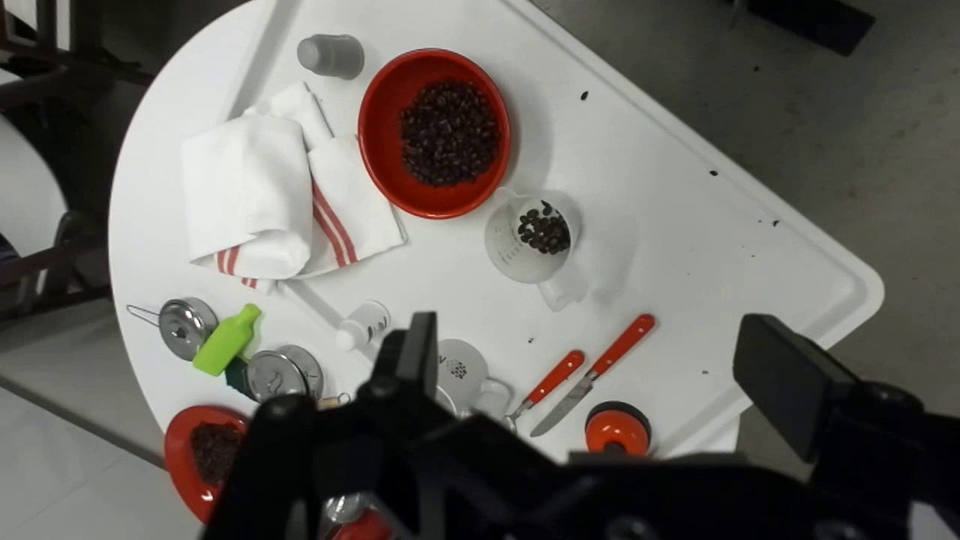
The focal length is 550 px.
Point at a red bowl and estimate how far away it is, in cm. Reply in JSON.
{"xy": [385, 142], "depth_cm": 59.1}
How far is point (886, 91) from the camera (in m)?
1.050
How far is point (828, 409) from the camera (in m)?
0.117
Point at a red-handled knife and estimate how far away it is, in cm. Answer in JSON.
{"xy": [619, 348], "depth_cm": 58.1}
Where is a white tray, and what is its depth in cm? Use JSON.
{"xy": [689, 278], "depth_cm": 54.6}
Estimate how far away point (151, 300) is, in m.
0.838
